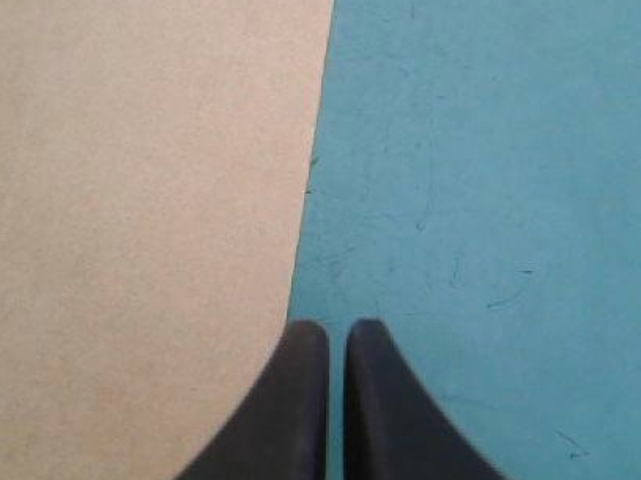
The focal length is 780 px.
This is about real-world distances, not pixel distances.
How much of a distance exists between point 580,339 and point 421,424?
213mm

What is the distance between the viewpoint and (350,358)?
4.18 inches

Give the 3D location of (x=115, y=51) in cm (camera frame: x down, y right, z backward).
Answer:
(-6.9, -7.5, -28.0)

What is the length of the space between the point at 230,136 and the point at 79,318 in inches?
3.21

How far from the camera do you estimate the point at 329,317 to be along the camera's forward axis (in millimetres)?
277

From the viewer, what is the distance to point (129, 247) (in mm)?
272

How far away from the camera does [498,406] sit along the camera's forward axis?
0.28 meters

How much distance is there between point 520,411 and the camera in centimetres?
28.1

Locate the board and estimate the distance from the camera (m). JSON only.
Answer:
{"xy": [60, 147], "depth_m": 0.274}

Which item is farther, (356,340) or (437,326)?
(437,326)

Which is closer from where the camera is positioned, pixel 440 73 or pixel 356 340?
pixel 356 340

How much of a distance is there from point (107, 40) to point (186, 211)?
7.0 centimetres

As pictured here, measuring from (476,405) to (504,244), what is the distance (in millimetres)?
58

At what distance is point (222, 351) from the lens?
0.27 meters

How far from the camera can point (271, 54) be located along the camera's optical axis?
285 millimetres

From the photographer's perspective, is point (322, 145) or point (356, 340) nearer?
point (356, 340)

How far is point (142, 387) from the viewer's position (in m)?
0.27

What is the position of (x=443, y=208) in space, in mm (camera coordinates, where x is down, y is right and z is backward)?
(-12, 45, -286)
